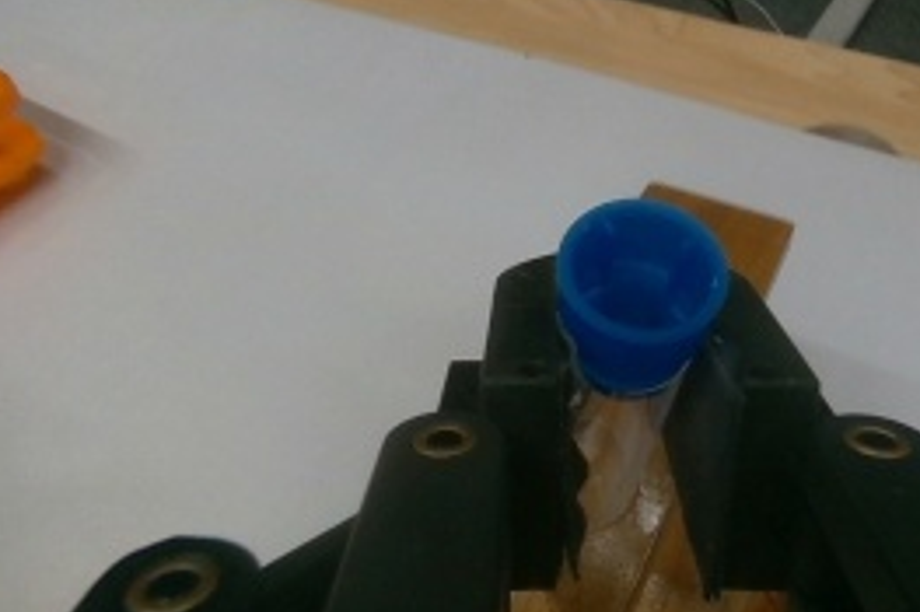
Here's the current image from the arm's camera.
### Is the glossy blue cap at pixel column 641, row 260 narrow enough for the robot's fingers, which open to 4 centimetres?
Yes.

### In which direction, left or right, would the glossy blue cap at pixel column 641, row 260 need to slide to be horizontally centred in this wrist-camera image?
left

